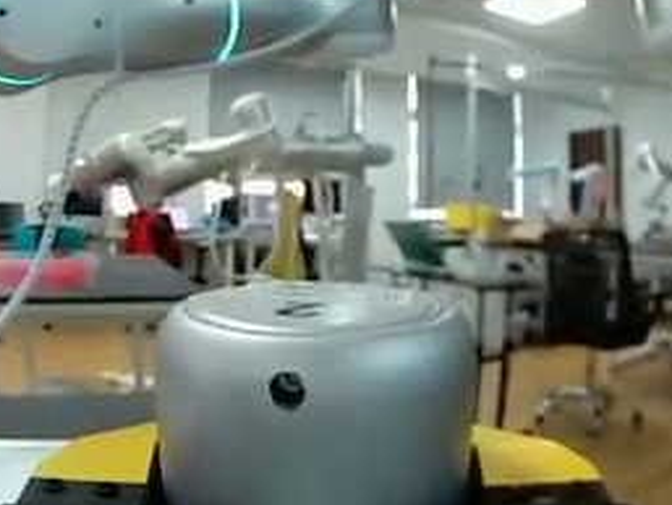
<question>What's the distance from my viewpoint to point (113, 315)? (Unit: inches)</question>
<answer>50.8 inches</answer>
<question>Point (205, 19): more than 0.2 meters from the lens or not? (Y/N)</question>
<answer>Y</answer>
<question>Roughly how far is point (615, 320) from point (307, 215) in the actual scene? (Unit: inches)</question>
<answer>104.4 inches</answer>
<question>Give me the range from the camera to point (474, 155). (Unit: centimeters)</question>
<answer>486.8 centimeters</answer>
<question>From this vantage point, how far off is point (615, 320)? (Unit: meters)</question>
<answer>2.240 meters</answer>
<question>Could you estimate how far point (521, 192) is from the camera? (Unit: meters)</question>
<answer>5.067 meters</answer>
